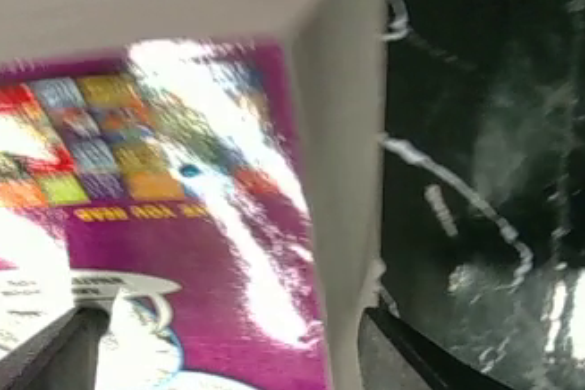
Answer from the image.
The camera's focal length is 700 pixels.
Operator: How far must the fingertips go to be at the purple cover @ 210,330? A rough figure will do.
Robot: around 17 millimeters
